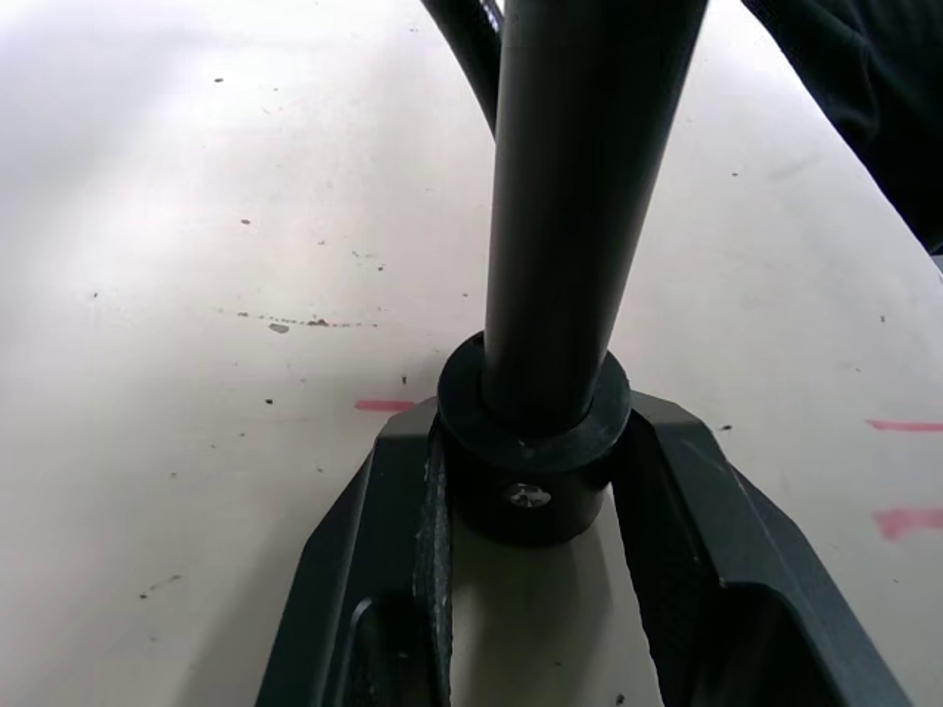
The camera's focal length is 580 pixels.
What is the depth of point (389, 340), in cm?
12.4
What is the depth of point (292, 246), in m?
0.140
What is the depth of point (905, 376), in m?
0.125
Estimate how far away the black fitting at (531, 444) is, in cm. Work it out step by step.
Actual size ≈ 2.1 cm
Edge pixels: (446, 432), (605, 455)
Size in pixels = √((605 − 446)² + (455 − 432)²) = 161 px
Distance = focal length × actual size ÷ size in pixels = 580 × 2.1 ÷ 161 = 7.6 cm
